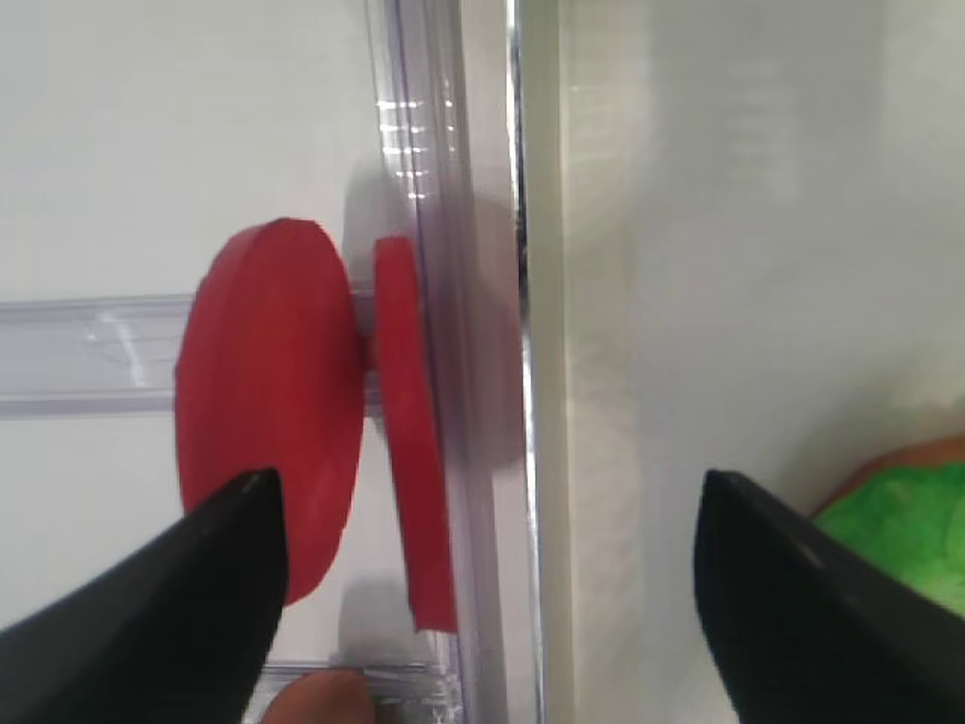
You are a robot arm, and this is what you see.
| the upright tomato slices at x=272, y=401 L/R of the gripper | left |
| lens-to-upright tomato slices at x=272, y=401 distance (mm) | 139 |
| up/down move to align with the upright tomato slices at x=272, y=401 (tool frame) (mm) | up 7 |
